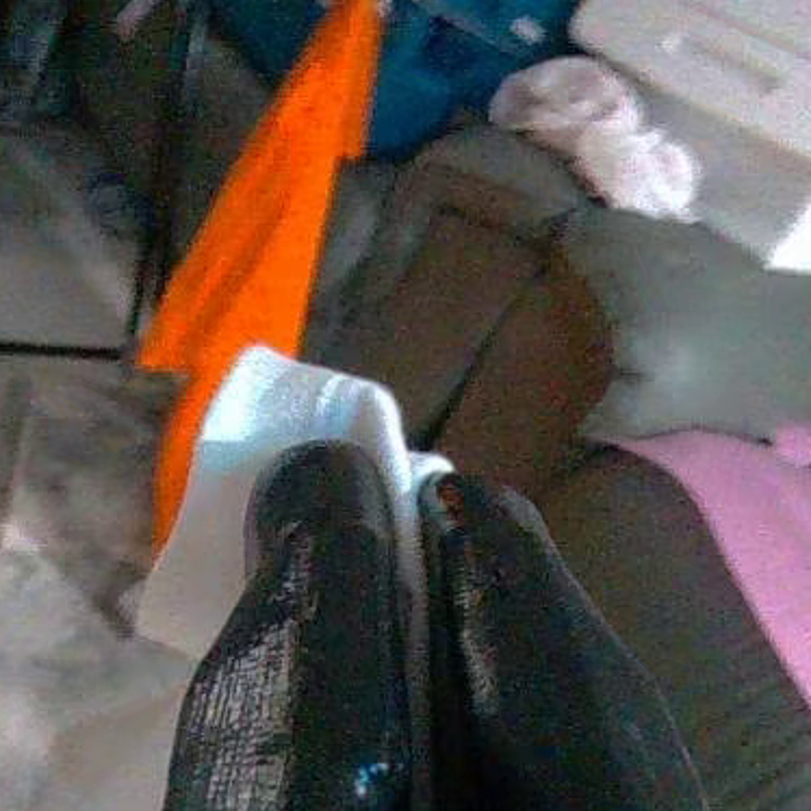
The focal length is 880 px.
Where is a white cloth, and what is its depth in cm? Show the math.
Location: (569, 103)
Opposite edges: (518, 72), (694, 195)
Span in pixels = sqrt((694 - 518)^2 + (195 - 72)^2) = 215 px
True span: about 21.9 cm
Distance from the camera = focal length * true span / span in pixels = 880 * 21.9 / 215 = 89.6 cm
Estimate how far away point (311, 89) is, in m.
0.527
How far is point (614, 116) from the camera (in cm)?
83.4
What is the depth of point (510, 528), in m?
0.077
